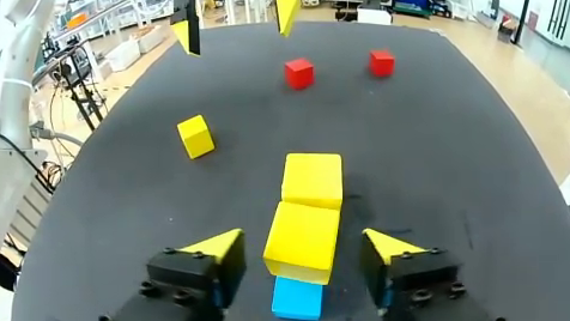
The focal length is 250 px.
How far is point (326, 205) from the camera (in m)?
0.120
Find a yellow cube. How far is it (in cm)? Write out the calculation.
Location: (299, 249)
Edges: (268, 237), (335, 248)
Span in the image = sqrt((335 - 268)^2 + (248 - 237)^2) = 68 px
Physical span ≈ 2.9 cm
Depth = focal length * physical span / span in the image = 250 * 2.9 / 68 = 10.7 cm
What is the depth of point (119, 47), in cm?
218.5
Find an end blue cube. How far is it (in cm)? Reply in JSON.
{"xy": [297, 300], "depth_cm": 13.4}
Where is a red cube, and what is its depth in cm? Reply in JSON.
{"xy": [299, 72], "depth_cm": 33.9}
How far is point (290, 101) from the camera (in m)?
0.331
